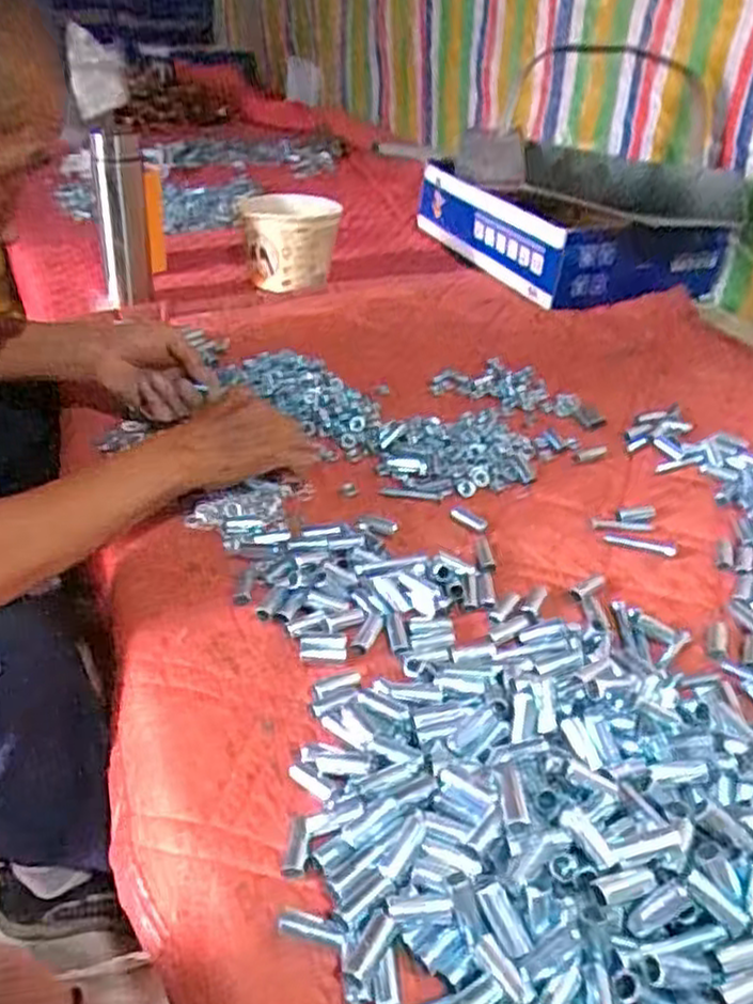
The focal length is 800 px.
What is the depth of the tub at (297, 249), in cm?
115.6
